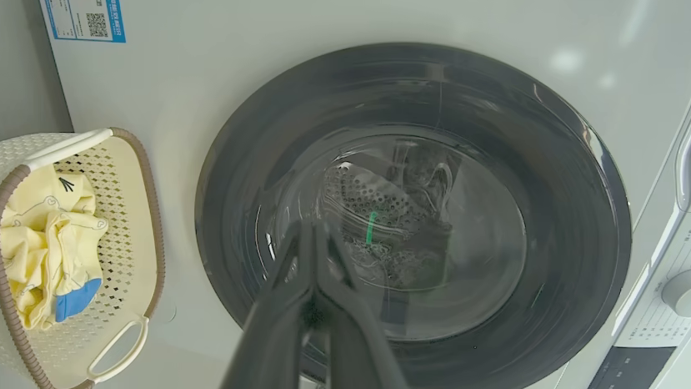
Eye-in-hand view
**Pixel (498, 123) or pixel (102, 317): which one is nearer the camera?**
pixel (498, 123)

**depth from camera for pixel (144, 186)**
526 millimeters

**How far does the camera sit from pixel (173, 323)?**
666 millimeters

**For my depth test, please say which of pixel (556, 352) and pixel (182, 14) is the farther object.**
pixel (556, 352)

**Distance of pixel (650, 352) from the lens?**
513 millimeters

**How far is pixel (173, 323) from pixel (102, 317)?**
138 millimeters

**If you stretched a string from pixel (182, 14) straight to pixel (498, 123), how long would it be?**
343 millimeters

